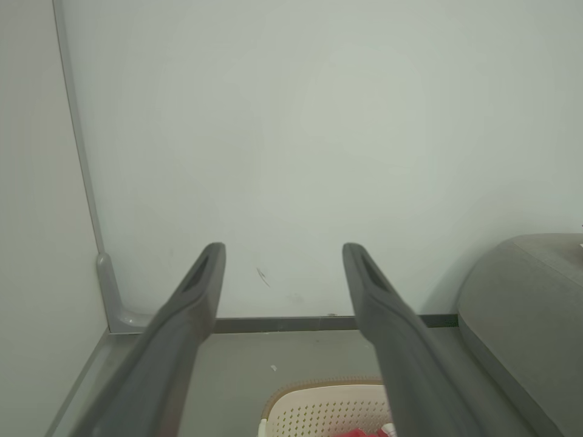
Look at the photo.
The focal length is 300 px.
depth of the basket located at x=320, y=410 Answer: Approx. 507 millimeters
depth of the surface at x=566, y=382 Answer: Approx. 495 millimeters
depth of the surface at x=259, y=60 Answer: Approx. 518 millimeters
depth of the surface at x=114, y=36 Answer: Approx. 471 millimeters
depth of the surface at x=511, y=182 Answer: Approx. 685 millimeters
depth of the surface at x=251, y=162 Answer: Approx. 596 millimeters
